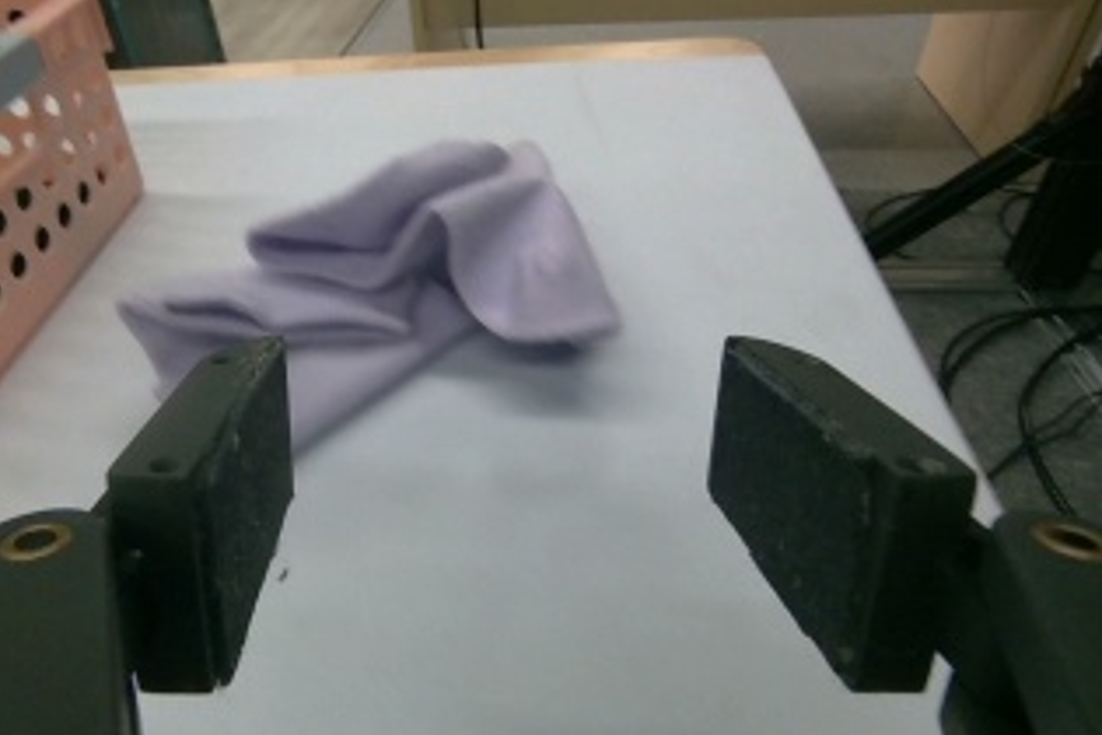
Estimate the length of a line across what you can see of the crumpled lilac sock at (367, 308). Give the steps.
Physical size ≈ 5.2 cm
Edge pixels: (327, 199), (395, 383)
Size in the image = √((395 - 327)² + (383 - 199)²) = 196 px
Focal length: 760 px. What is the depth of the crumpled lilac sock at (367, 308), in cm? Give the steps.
Distance from the camera = focal length · physical size / size in the image = 760 · 5.2 / 196 = 20.2 cm
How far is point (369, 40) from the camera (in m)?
2.339
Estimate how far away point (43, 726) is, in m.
0.049
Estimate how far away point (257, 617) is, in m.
0.161
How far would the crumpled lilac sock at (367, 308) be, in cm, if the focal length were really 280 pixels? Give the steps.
Distance from the camera = focal length · physical size / size in the image = 280 · 5.2 / 196 = 7.4 cm
